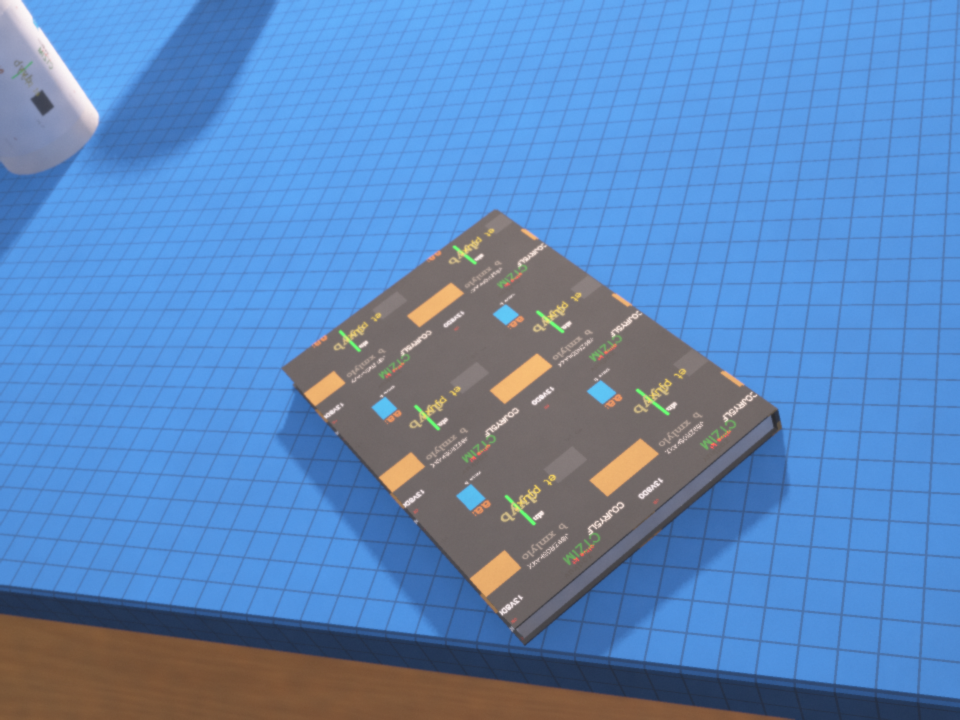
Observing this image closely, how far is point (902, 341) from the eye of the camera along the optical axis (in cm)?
45.6

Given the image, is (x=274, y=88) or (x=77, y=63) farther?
(x=77, y=63)

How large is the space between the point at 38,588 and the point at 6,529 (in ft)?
0.149

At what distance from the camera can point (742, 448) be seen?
0.442m

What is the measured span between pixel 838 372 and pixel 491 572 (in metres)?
0.154

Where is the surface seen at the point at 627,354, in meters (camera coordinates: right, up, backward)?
(0.060, 0.002, -0.478)

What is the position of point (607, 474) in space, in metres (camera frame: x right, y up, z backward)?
(0.048, -0.043, -0.442)

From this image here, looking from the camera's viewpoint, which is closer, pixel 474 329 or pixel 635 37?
pixel 474 329

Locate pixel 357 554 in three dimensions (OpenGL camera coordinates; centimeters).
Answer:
(-4.9, -7.8, -47.2)

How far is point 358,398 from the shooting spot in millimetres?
509

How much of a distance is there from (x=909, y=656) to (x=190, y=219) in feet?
1.467

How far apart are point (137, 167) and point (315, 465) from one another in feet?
0.964

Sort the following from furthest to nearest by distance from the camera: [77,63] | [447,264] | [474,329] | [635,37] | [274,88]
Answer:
[77,63]
[274,88]
[635,37]
[447,264]
[474,329]

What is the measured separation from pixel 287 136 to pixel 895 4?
33.6 cm

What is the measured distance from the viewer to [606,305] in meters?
0.499

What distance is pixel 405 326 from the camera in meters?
0.529

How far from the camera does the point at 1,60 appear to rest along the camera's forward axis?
69.6cm

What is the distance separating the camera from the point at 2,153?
0.741m

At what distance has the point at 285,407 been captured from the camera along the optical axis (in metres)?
0.539

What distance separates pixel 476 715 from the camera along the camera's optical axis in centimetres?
118.1

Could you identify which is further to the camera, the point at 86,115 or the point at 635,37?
the point at 86,115

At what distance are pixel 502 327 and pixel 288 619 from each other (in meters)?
0.151

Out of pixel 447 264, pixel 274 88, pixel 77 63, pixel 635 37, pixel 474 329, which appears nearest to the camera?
pixel 474 329
